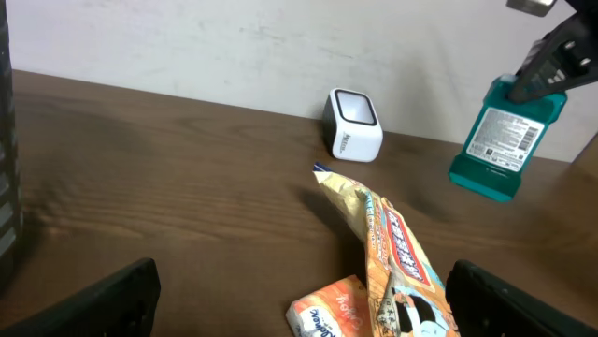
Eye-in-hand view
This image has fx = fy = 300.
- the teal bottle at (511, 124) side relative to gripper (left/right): right
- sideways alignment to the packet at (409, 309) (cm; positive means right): 8.2
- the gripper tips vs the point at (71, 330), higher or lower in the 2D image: higher
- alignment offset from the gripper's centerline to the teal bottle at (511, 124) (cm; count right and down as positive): (22.4, 2.7)
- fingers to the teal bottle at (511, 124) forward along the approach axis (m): 0.237
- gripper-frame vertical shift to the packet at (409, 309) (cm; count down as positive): 12.1
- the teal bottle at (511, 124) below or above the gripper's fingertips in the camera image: above
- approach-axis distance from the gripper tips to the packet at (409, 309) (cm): 8.5
